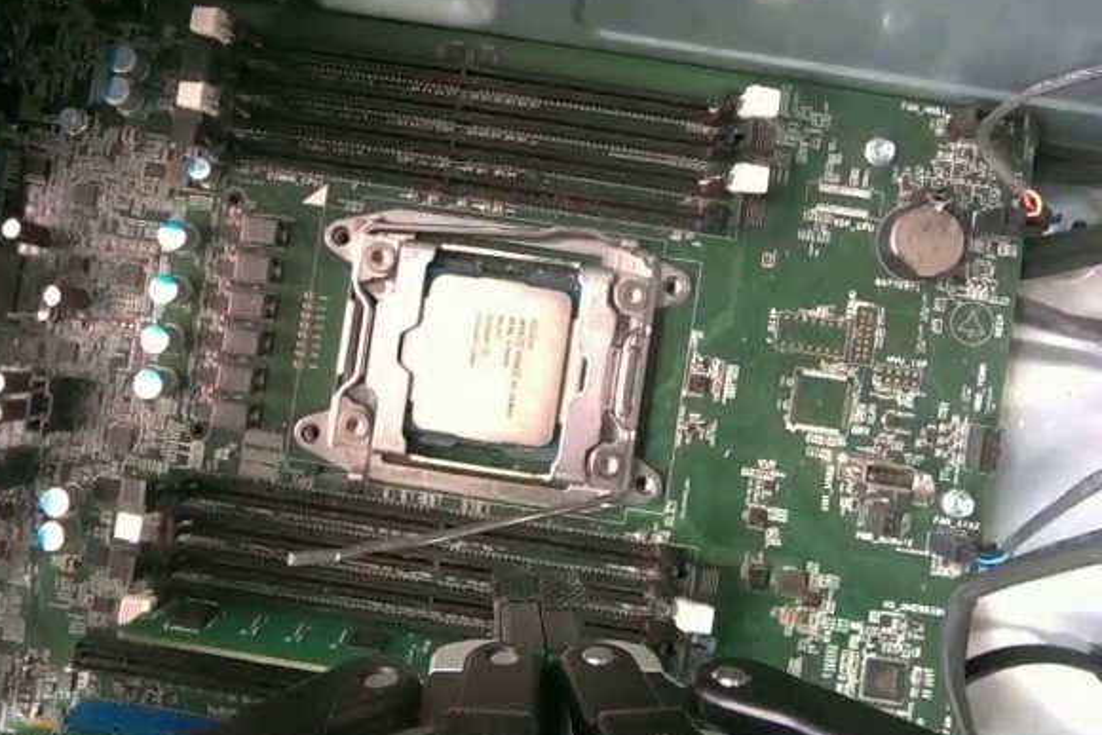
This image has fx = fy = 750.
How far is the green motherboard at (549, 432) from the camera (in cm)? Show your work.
Physical size ≈ 26.7 cm
Edge pixels: (50, 377), (989, 481)
Size in the image = √((989 − 50)² + (481 − 377)²) = 945 px
Distance = focal length × physical size ÷ size in the image = 750 × 26.7 ÷ 945 = 21.2 cm
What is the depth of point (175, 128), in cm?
20.0
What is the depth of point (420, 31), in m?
0.22
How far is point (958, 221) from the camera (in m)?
0.21
